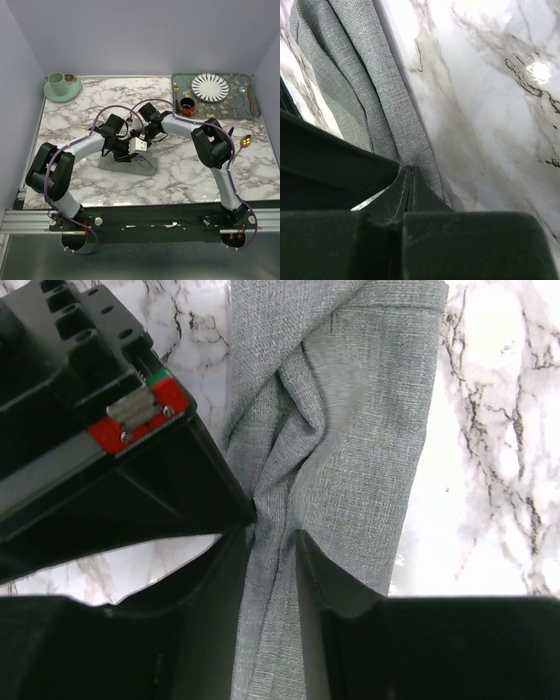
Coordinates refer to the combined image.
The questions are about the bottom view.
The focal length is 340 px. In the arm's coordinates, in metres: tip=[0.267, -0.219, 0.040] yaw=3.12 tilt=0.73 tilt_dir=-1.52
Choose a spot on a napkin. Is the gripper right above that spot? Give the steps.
Napkin: pixel (359, 411)
Going straight down, the gripper lands at: (270, 529)
Offset right in the picture: about 0.040 m
Offset up in the picture: about 0.054 m
Picture right, in the arm's axes = (cos(yaw), sin(yaw)) = (cos(3.12), sin(3.12)) = (-1.000, 0.022)
Picture up, in the arm's axes = (-sin(yaw), cos(yaw)) = (-0.022, -1.000)
Move = offset right * picture right + offset up * picture up = 0.040 * (-1.000, 0.022) + 0.054 * (-0.022, -1.000) = (-0.041, -0.053) m
Target = tip + move = (0.267, -0.219) + (-0.041, -0.053) = (0.226, -0.272) m
Distance to move = sqrt((-0.041)^2 + (-0.053)^2) = 0.067 m
Lined up (within 0.02 m)? 0.067 >= 0.02, so no
